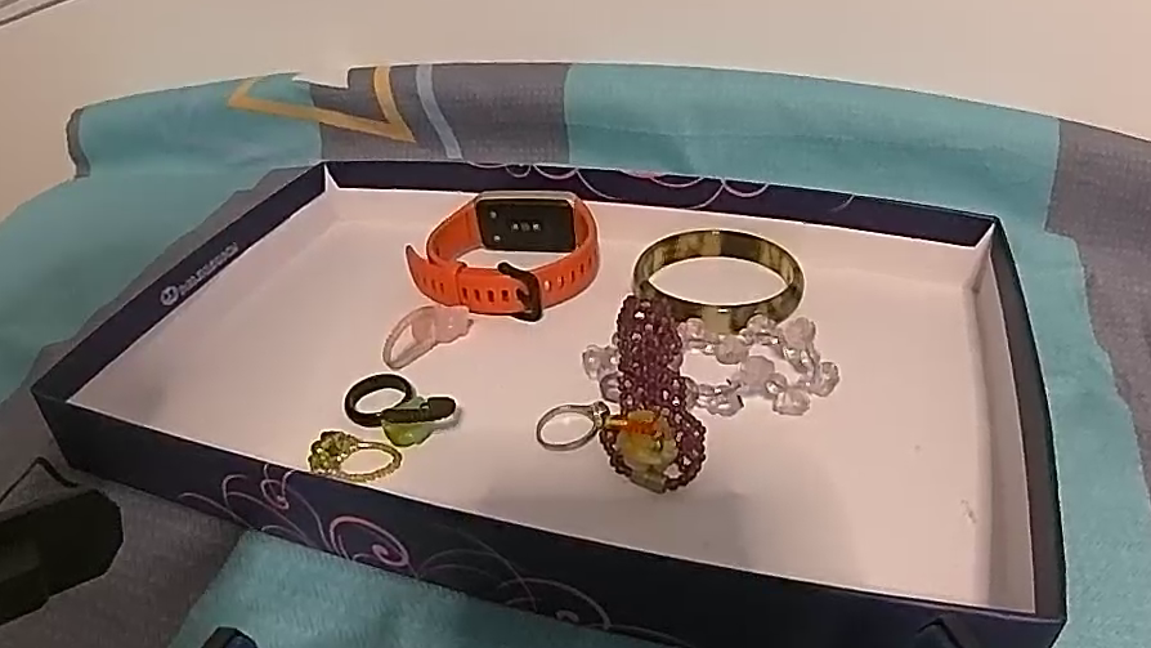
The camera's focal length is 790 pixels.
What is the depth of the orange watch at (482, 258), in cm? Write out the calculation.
Real size: about 7.2 cm
Edge pixels: (407, 258), (598, 258)
Size in pixels = 598 - 407 = 191 px
Distance from the camera = focal length * real size / size in pixels = 790 * 7.2 / 191 = 29.8 cm
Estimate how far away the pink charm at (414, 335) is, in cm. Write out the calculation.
Real size: about 3.2 cm
Edge pixels: (383, 352), (463, 309)
Size in pixels = sqrt((463 - 383)^2 + (352 - 309)^2) = 91 px
Distance from the camera = focal length * real size / size in pixels = 790 * 3.2 / 91 = 27.8 cm
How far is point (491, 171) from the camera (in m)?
0.323
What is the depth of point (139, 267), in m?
0.352
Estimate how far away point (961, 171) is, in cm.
34.1
